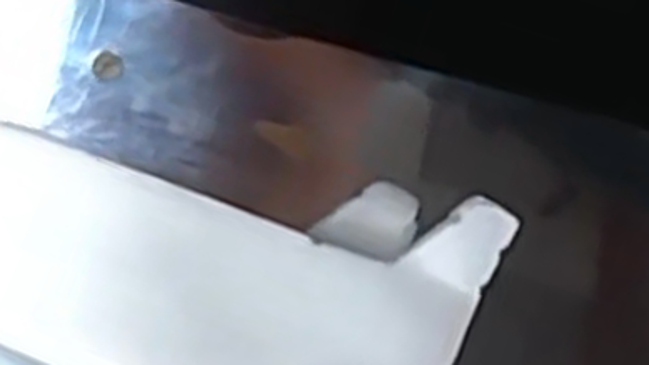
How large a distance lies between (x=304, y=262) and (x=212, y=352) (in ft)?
0.083

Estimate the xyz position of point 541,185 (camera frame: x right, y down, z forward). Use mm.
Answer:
(82, 1, 489)

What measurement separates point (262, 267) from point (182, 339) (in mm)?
21

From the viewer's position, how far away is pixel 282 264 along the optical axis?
246 mm

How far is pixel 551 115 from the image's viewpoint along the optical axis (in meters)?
0.493

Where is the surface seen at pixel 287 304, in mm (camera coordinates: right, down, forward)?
(-7, 24, 243)

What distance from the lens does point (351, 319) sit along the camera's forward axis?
0.243 metres

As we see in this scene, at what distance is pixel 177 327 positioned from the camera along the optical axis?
240 millimetres

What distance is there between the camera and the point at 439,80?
0.502 meters

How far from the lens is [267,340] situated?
24.1 cm

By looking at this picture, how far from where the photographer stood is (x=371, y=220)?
255 millimetres

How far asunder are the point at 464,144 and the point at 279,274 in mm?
265

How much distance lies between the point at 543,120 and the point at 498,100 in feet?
0.062

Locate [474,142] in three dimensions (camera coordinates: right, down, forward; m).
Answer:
(0.058, -0.016, 0.499)

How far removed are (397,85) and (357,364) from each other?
0.911ft

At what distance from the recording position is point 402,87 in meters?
0.507

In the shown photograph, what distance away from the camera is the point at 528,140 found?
49.3 centimetres
